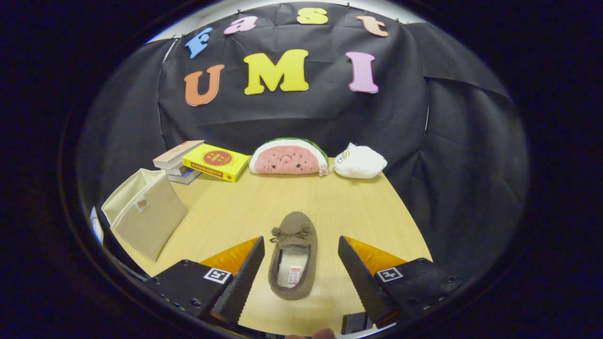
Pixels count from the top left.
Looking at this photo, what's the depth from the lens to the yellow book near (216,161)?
54.4 cm.
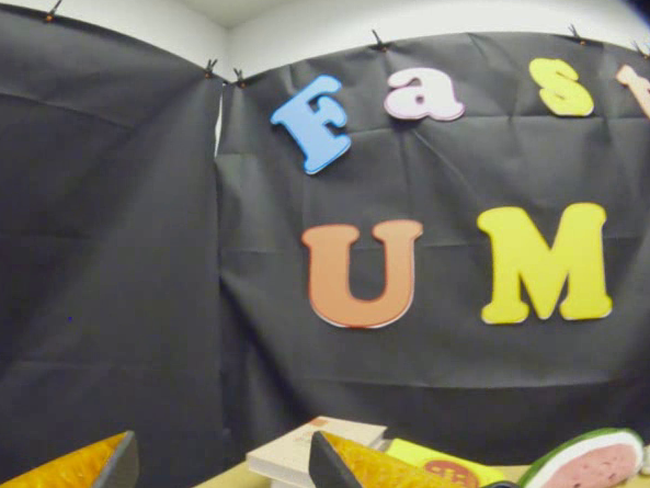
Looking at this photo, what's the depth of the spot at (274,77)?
125.0 cm.
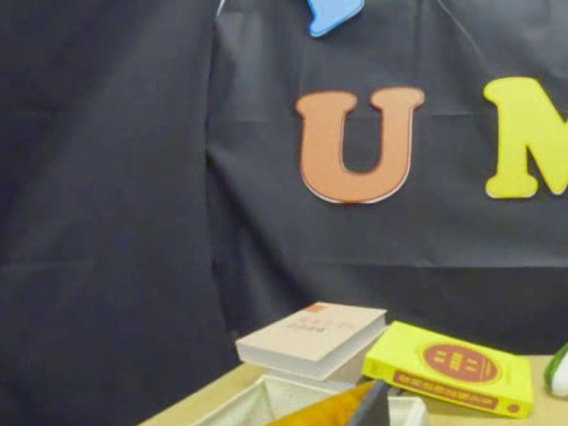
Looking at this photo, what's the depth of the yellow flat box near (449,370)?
57.0 cm.
